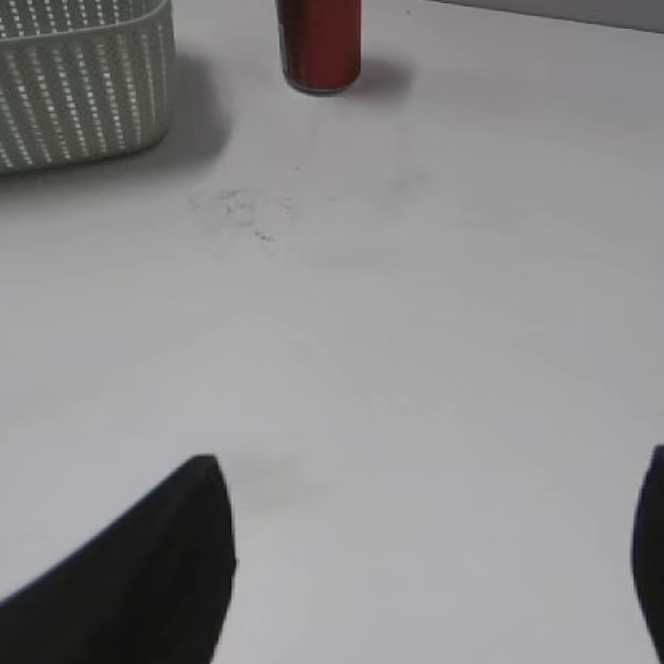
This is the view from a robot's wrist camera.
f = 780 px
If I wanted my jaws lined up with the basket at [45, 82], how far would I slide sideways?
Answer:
left by 20.1 centimetres
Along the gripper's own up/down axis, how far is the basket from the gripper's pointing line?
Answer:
up by 3.1 centimetres
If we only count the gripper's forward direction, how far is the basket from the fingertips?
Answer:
34.5 centimetres
